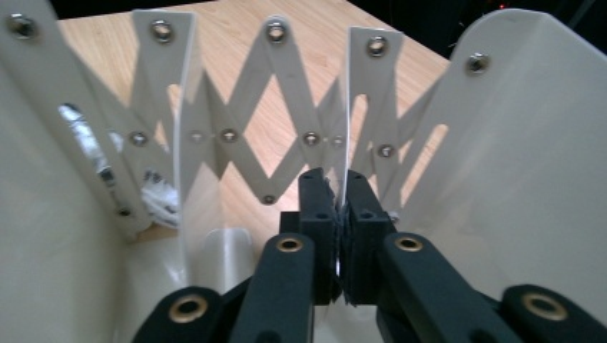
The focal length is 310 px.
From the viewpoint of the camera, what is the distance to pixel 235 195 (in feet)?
0.832

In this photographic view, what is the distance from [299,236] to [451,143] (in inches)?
3.85

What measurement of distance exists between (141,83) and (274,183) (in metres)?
0.080

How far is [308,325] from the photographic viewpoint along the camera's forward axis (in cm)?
5.1

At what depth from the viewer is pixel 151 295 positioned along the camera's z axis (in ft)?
0.638

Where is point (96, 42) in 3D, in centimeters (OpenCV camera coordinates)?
(-26.2, -16.4, 39.2)

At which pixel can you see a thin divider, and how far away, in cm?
(372, 107), 12.6 cm

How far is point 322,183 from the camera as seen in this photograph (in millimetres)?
97

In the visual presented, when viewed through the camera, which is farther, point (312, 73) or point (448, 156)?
point (312, 73)

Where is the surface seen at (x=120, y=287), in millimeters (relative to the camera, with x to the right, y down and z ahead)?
(-113, 73, 192)

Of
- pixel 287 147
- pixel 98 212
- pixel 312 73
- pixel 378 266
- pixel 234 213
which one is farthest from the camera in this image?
pixel 312 73

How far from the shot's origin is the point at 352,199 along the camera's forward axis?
0.283 feet

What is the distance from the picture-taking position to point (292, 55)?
0.329ft

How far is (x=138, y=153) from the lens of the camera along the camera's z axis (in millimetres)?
152

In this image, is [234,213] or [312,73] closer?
[234,213]

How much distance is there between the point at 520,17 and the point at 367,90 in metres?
0.050

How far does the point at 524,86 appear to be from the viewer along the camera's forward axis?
0.341 feet

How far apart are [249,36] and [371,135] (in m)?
0.364
